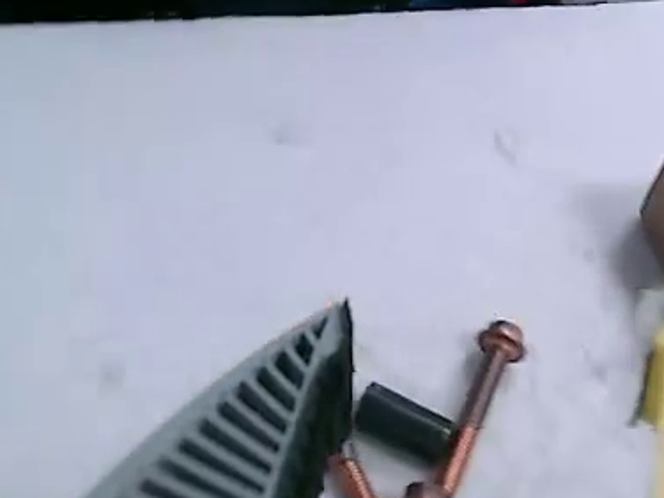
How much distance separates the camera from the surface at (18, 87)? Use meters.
0.407 meters
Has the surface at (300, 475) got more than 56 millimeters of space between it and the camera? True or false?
true
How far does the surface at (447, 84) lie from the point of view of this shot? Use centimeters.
43.3 centimeters
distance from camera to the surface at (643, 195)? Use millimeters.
388 millimeters
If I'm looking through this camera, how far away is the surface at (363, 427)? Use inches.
11.5 inches
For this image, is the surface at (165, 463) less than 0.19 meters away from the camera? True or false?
true
